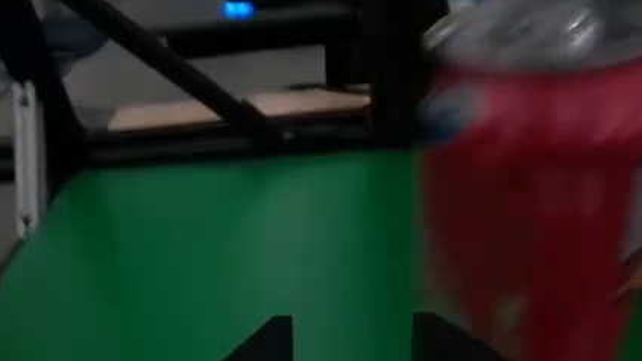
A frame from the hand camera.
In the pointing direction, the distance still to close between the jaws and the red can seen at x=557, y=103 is 17 mm.
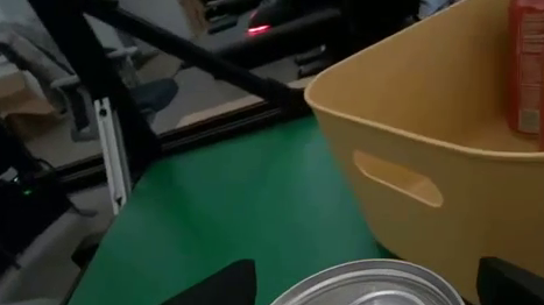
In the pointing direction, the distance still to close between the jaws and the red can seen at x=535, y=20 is 200 mm.
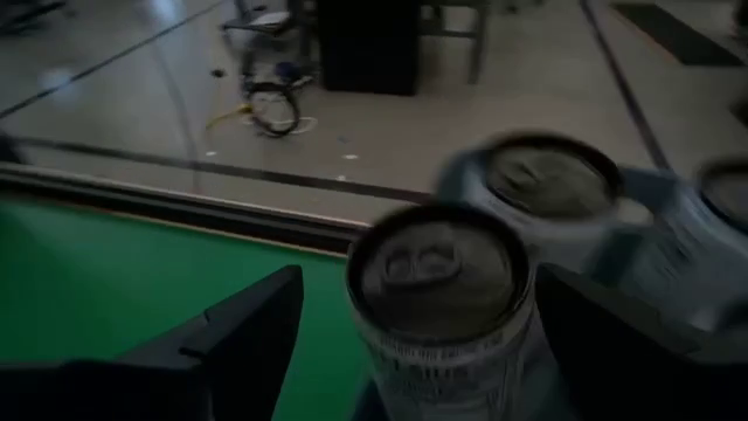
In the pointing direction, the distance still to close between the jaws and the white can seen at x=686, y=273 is 26 mm.
